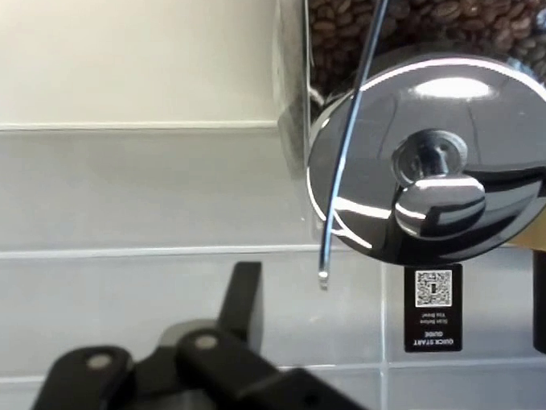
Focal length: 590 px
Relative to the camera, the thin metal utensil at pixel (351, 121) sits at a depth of 10.5 in.
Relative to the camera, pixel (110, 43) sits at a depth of 19.3 in.
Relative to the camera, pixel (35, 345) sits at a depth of 19.6 in.
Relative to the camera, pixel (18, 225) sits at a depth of 19.5 in.
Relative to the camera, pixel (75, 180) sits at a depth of 19.5 in.
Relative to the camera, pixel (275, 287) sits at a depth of 19.6 in.
